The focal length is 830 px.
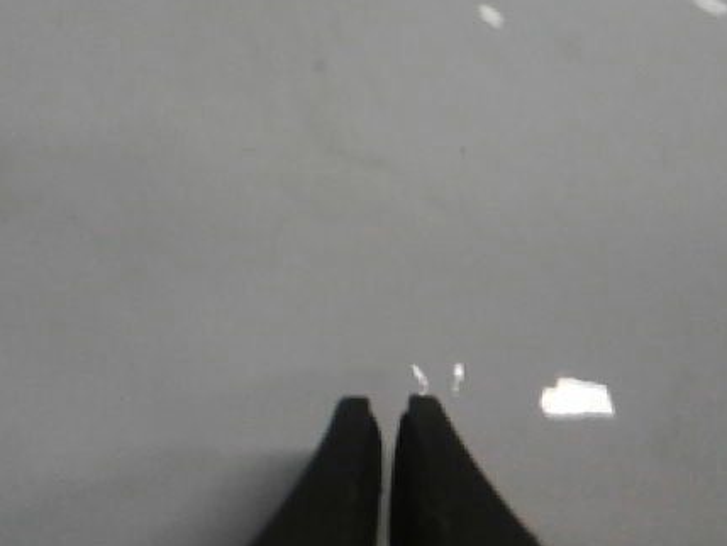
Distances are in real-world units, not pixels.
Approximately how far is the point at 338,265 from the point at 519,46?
0.06m

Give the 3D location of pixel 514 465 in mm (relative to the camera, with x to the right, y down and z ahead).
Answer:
(28, 35, 154)

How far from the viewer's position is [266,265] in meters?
0.16

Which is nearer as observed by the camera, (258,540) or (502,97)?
(258,540)

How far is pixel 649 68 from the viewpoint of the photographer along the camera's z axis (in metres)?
0.16

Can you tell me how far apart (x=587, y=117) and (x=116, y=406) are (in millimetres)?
102

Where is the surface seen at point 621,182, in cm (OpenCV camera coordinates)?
(4.9, -1.7, 15.7)

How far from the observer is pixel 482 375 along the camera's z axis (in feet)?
0.51

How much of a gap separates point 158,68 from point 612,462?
0.370 feet

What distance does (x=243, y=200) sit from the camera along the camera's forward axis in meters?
0.16

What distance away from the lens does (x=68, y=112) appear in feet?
0.52

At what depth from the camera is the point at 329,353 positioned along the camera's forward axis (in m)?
0.16

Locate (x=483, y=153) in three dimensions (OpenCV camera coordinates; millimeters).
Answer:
(23, -23, 157)

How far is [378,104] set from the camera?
157mm

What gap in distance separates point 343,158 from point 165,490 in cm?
6.7

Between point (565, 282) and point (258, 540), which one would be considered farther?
point (565, 282)

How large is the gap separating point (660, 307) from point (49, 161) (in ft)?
0.38

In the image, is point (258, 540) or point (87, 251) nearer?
point (258, 540)

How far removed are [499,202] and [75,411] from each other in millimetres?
85

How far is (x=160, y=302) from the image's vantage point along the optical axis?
0.16 metres

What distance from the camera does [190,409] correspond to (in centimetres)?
15.4
